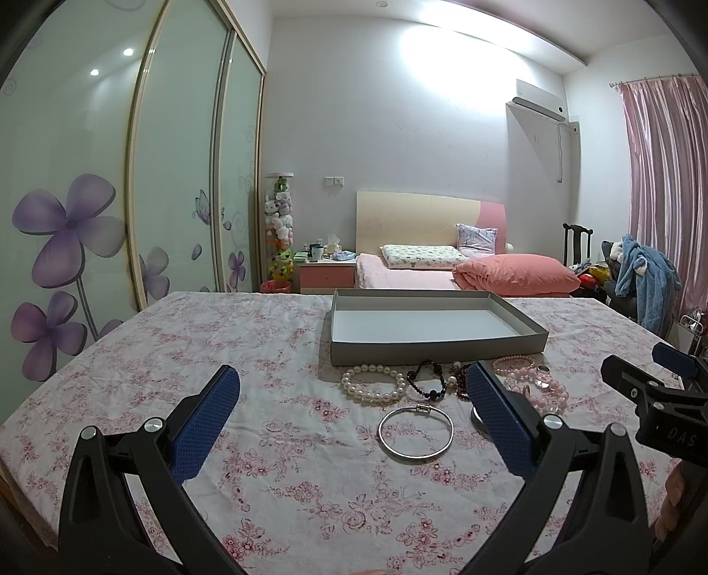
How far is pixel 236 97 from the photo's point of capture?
57.47 inches

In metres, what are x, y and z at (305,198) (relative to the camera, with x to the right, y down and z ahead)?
(-0.419, -0.785, 2.297)

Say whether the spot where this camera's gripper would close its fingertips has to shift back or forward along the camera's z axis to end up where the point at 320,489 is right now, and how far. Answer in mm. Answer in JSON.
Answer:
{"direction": "forward", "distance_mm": 30}

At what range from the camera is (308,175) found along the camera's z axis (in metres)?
2.244

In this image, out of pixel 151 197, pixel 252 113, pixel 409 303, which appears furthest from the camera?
pixel 252 113

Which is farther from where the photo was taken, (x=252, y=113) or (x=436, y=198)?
(x=436, y=198)

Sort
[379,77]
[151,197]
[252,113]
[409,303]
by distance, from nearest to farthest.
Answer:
1. [409,303]
2. [151,197]
3. [252,113]
4. [379,77]

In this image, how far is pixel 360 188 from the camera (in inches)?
90.53

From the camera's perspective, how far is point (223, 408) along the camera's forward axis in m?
0.089

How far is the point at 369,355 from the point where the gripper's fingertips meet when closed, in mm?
198

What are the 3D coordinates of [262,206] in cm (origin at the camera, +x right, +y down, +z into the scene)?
(-79.1, -71.0, 222.7)

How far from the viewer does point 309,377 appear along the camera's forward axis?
30.3 cm

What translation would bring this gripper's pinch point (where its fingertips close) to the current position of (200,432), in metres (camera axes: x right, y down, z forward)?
(-0.050, 0.013, -0.061)

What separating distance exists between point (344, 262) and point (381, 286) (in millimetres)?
595

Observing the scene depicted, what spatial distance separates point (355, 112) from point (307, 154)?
0.599 m

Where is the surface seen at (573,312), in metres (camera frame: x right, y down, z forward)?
(0.525, 0.061, 0.492)

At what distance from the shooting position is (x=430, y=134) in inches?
85.83

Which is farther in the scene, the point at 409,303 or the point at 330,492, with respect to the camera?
the point at 409,303

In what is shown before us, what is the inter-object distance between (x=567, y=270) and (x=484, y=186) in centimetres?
139.7

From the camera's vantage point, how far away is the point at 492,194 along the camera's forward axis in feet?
7.720

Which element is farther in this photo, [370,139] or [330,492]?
[370,139]

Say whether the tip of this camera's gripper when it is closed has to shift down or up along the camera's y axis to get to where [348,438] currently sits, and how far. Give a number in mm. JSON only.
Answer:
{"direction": "down", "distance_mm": 98}

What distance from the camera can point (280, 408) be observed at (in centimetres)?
24.6

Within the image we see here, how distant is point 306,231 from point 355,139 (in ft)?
3.111

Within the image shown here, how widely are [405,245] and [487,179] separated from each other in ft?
3.642

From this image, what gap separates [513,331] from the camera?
40.8 centimetres

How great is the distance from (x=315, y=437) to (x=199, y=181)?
4.939ft
